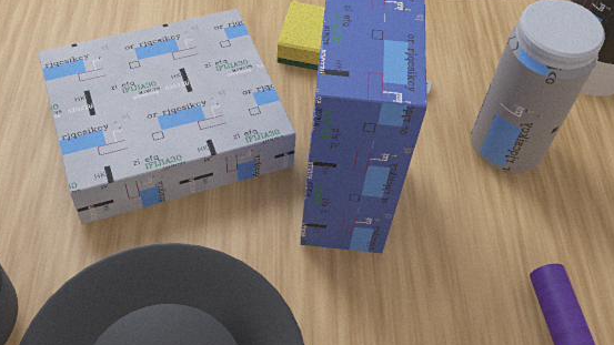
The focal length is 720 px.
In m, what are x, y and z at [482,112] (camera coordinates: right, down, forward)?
(0.137, -0.047, 0.564)

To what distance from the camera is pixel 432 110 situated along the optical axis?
2.028 feet

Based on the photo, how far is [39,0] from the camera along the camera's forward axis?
2.186 feet

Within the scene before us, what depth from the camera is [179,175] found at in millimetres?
528

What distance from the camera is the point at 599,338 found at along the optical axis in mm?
508

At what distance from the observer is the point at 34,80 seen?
61.0cm

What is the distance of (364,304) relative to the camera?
0.511 metres

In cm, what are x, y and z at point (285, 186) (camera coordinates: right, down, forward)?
(-1.7, 1.1, 56.4)

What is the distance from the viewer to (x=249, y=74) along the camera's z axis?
0.570m

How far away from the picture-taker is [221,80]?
1.853 feet

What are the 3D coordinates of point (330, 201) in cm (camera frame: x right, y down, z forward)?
(1.6, 1.9, 48.3)

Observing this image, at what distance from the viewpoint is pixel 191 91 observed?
0.557 metres
